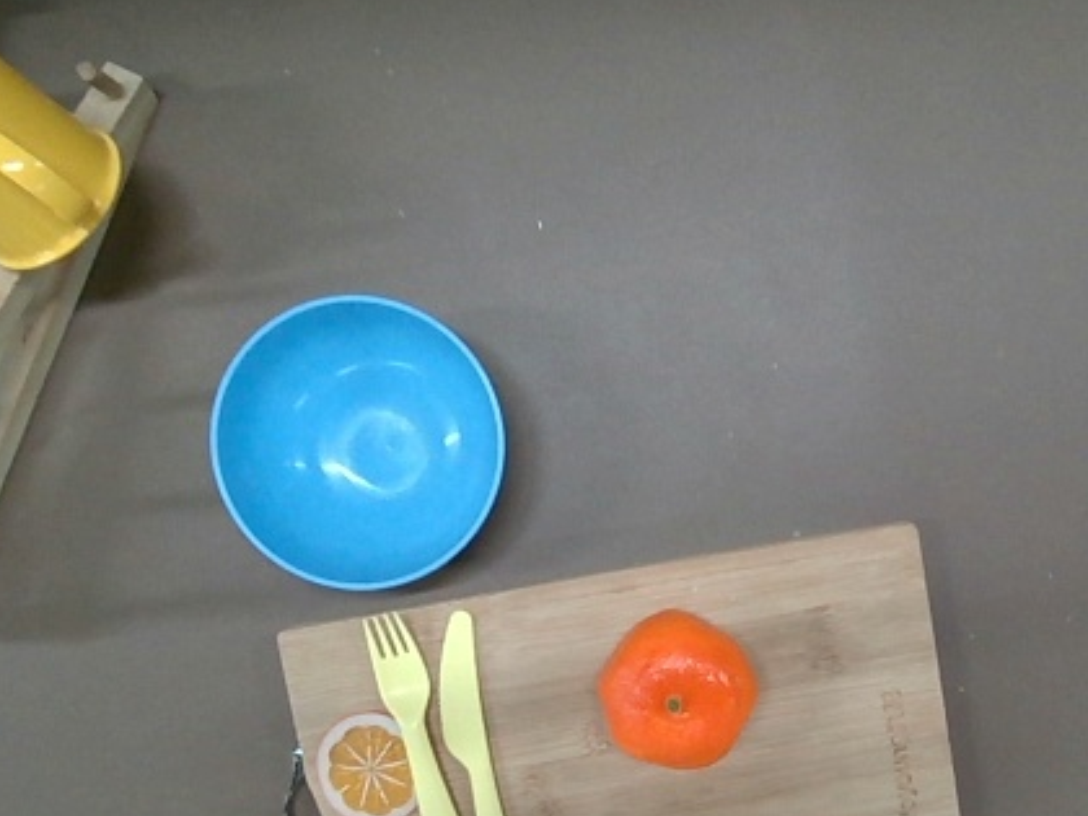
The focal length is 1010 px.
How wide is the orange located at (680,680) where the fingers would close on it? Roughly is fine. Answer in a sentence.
My estimate is 0.07 metres.
